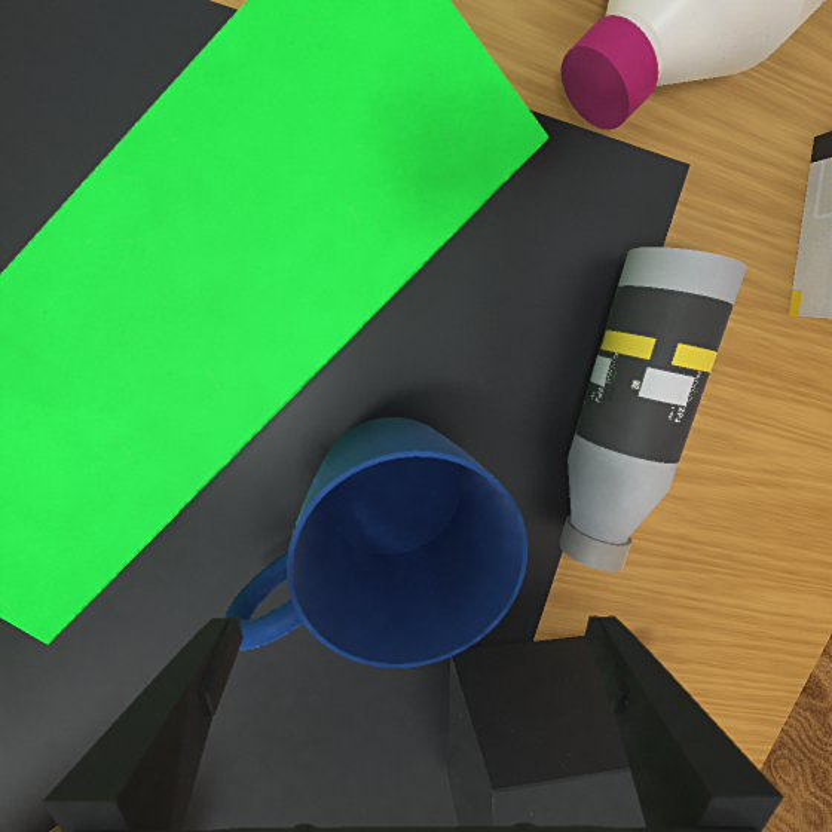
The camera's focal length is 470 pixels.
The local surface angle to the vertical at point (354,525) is 90°.
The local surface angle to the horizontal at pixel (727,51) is 67°.
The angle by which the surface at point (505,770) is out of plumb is 0°.
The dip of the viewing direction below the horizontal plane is 73°.
